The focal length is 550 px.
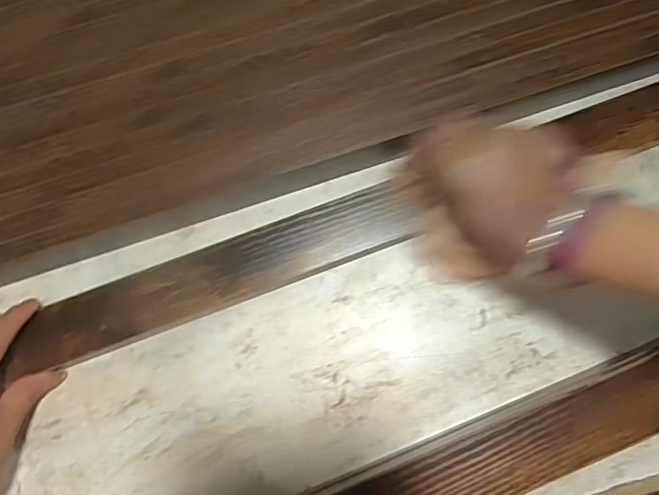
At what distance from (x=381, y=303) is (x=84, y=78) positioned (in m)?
0.271

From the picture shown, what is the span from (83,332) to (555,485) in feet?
1.171

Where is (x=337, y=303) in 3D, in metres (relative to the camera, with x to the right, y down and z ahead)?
(0.006, 0.044, 0.416)

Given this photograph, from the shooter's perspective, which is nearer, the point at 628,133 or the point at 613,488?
the point at 613,488

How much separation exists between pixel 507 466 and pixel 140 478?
25.5 cm

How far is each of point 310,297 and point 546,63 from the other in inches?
9.64

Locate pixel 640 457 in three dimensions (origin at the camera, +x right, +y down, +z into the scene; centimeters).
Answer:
(22.7, 15.4, 39.0)

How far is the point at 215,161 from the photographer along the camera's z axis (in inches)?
15.45

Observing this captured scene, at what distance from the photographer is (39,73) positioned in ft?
1.329

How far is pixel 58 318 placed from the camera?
39.4 centimetres

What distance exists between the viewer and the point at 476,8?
16.59 inches

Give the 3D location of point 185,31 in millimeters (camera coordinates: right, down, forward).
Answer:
(-104, -156, 413)

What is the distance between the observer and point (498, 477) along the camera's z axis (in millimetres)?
332

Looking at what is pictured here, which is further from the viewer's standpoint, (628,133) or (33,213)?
(628,133)

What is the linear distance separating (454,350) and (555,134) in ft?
0.593

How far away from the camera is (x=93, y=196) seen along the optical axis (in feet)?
1.258

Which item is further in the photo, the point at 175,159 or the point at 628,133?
the point at 628,133

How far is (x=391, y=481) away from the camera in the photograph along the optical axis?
1.097 feet

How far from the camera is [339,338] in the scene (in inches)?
16.17

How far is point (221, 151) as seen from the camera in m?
0.394

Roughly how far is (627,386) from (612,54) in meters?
0.246
